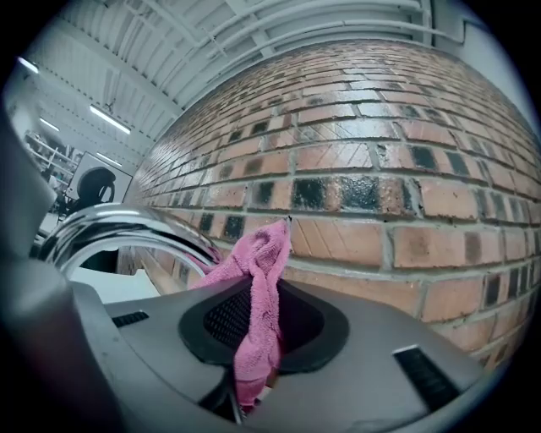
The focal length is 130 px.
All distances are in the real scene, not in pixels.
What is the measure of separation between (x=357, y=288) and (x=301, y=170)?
0.17 m

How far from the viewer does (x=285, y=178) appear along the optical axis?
193 millimetres

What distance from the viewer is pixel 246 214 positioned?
0.21 metres

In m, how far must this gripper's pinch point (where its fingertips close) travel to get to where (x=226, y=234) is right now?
0.12

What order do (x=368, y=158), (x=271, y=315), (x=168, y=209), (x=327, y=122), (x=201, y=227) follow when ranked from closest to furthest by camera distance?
(x=271, y=315) → (x=368, y=158) → (x=327, y=122) → (x=201, y=227) → (x=168, y=209)

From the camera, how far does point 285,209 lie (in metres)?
0.18

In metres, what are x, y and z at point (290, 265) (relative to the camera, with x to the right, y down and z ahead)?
(0.028, 0.064, 0.150)

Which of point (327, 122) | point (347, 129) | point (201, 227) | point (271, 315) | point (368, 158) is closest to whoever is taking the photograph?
point (271, 315)

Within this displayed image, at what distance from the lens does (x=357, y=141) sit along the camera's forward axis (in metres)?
0.15

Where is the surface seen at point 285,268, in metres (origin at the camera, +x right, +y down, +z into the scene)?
(0.022, 0.068, 0.152)

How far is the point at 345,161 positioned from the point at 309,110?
0.524ft

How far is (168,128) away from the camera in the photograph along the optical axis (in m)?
1.41

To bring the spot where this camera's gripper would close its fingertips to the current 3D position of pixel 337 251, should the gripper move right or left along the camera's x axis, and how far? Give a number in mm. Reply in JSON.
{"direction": "right", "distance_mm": 87}

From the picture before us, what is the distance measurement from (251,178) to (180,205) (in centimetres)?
25.0

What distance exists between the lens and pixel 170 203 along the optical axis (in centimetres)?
37.3

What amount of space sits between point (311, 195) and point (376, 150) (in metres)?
0.12

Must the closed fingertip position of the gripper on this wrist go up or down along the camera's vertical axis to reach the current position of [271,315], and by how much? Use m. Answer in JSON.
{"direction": "down", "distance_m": 0.033}

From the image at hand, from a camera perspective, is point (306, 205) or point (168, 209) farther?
point (168, 209)

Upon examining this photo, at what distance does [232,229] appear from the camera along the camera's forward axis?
21.0 centimetres

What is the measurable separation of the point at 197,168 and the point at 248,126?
0.20 meters

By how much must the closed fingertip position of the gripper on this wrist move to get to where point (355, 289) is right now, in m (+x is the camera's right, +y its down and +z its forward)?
(0.102, 0.028, 0.003)

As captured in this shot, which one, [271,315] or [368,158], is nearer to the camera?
[271,315]

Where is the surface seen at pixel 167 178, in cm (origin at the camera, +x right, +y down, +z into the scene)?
(-45.1, -16.6, 47.8)

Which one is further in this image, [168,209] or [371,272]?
[168,209]

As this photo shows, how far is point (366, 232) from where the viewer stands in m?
0.12

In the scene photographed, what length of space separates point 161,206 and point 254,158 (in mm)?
437

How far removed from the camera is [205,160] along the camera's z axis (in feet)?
1.11
